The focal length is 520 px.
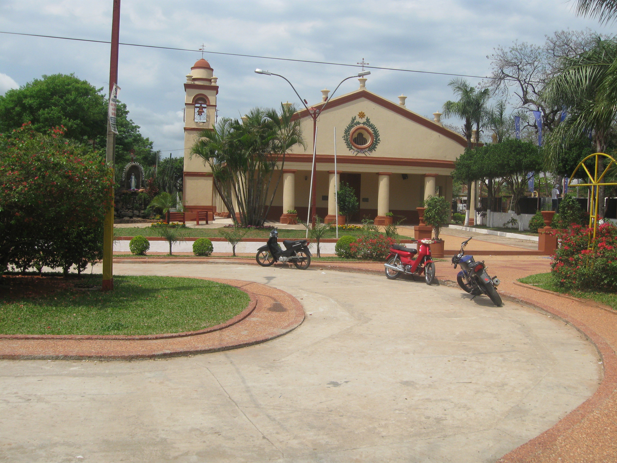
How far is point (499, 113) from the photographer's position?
115 ft

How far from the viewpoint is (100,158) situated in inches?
343

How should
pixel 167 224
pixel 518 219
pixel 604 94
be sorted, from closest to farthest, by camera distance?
pixel 604 94, pixel 167 224, pixel 518 219

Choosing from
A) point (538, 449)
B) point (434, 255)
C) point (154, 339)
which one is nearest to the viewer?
point (538, 449)

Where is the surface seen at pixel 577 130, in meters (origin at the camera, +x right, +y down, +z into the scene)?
(6.42, -2.40, 12.35)

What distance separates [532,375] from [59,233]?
769cm

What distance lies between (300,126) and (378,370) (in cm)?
2788

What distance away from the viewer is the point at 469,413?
4.61 meters

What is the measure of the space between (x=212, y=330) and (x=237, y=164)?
19.0m

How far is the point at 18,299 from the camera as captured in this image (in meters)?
8.20

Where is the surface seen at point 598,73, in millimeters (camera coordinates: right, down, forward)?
(6461, -3513, 11516)

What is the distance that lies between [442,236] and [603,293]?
18.1 m

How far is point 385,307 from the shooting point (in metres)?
9.41

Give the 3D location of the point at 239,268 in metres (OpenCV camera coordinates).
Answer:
(-2.00, 1.07, 14.88)

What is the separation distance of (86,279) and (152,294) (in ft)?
6.08

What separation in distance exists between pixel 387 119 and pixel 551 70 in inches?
407

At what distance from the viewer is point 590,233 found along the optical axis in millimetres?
10586

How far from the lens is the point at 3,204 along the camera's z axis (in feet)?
24.7

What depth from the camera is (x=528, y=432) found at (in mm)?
4250

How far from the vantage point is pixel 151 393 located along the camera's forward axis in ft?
16.0

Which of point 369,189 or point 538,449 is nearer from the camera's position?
point 538,449

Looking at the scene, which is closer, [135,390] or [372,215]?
[135,390]

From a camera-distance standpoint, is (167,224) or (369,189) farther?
(369,189)
